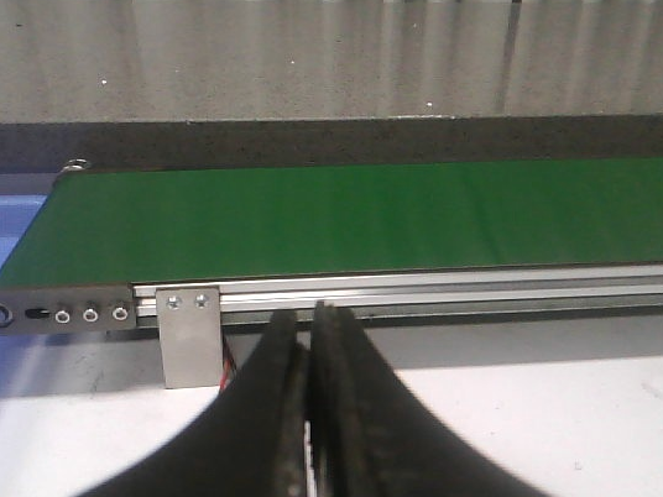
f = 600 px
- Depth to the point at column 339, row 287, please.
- Roughly 338mm.
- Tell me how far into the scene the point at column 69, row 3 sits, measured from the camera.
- Roughly 978mm.
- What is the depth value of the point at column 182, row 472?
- Roughly 64mm.
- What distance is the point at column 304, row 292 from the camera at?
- Roughly 337mm.
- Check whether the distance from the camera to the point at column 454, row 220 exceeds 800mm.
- No.
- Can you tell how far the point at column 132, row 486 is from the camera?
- Roughly 61mm.
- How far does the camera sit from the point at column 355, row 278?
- Roughly 337mm.
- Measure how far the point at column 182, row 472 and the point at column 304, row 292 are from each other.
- Roughly 273mm.
